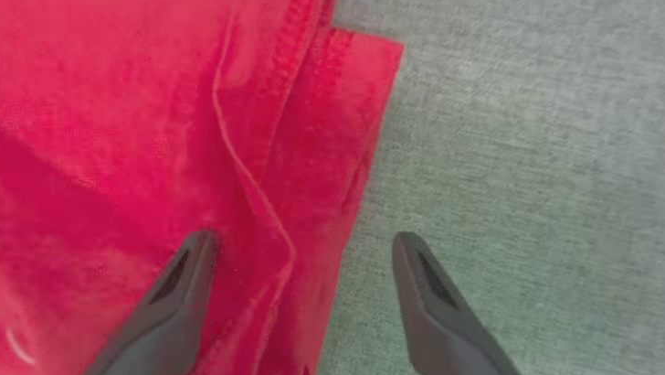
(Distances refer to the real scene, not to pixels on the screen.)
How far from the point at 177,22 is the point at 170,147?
33 millimetres

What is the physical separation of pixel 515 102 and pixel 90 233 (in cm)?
11.8

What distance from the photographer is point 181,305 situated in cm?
8.1

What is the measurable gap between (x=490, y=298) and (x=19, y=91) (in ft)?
0.475

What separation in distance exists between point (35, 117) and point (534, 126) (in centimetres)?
13.8

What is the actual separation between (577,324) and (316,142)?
0.281 ft

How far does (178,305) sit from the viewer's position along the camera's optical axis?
81 mm

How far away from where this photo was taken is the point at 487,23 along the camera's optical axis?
12.2cm

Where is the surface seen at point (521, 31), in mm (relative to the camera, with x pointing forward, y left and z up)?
(122, -49, 41)

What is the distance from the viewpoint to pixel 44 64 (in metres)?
0.122

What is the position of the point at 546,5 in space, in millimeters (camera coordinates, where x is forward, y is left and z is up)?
(121, -55, 47)

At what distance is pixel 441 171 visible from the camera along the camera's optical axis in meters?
0.124

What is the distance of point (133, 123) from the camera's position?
12.0cm

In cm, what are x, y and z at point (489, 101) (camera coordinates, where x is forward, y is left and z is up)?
(12.3, -4.1, 2.3)

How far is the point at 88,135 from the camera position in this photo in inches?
4.79

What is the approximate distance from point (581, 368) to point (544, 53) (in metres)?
0.085

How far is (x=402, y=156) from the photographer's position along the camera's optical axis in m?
0.124

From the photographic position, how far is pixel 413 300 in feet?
0.296
